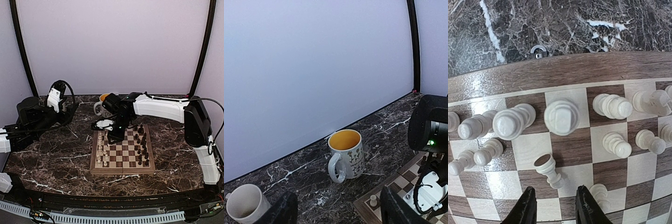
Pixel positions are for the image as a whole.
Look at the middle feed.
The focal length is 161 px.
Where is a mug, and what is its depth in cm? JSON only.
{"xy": [346, 154], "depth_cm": 37.6}
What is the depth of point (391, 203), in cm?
7.0
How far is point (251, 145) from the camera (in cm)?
51.1
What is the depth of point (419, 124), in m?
0.177
